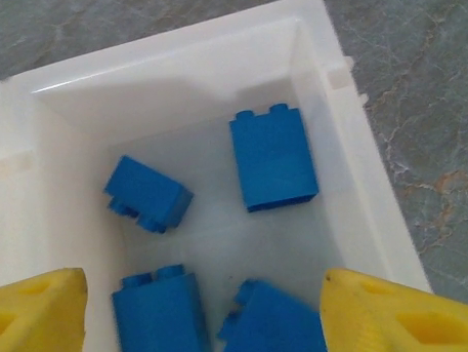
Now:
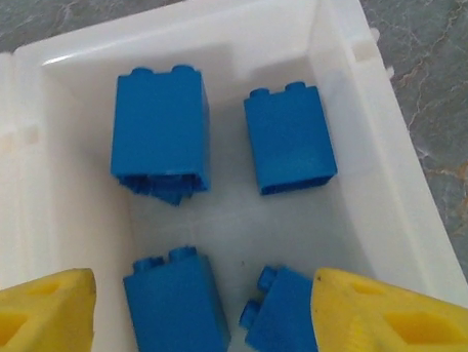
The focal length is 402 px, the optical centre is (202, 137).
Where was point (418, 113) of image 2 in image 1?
[398, 129]
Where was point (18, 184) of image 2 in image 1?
[13, 208]
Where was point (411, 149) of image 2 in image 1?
[382, 169]
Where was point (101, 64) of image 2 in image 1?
[91, 90]
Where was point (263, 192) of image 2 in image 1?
[250, 210]
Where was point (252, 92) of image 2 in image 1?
[237, 114]
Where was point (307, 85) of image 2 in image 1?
[289, 107]
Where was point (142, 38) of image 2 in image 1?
[130, 66]
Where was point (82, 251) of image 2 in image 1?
hidden
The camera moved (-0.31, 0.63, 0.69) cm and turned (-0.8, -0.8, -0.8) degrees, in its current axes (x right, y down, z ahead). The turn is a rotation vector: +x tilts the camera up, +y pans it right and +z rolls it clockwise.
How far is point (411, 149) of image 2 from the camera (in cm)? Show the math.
Match in image 1: (382, 169)
Lens distortion: small
Corrected for the turn = (382, 169) rotated by (0.8, 0.8, 0.8) degrees = (388, 166)
Shift in x = 388 - 411 = -23 px
Pixels from centre = 388 - 202 = 186 px
Depth = (focal length * move right - pixels from centre * move ahead) / shift = (402 * (-0.31) - 186 * 0.69) / (-23) = (-124.62 - 128.34) / (-23) = -252.96 / (-23) = 11.0 cm
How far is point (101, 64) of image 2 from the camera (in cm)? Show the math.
Match in image 1: (91, 90)
Lens distortion: small
Corrected for the turn = (91, 90) rotated by (0.8, 0.8, 0.8) degrees = (98, 83)
Shift in y = 83 - 64 = 19 px
Pixels from centre = 83 - 137 = -54 px
Depth = (focal length * move down - pixels from centre * move ahead) / shift = (402 * 0.63 - (-54) * 0.69) / 19 = (253.26 - (-37.26)) / 19 = 290.52 / 19 = 15.3 cm
